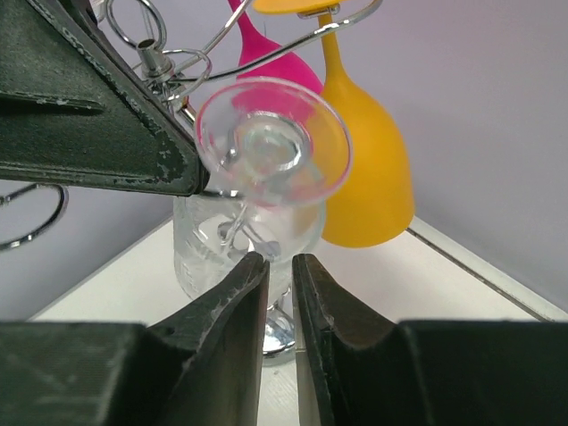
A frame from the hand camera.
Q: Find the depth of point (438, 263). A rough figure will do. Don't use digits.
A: Forty-six centimetres.
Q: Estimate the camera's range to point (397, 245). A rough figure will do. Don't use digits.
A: Forty-nine centimetres.
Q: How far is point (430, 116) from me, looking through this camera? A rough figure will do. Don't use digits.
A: Forty centimetres.
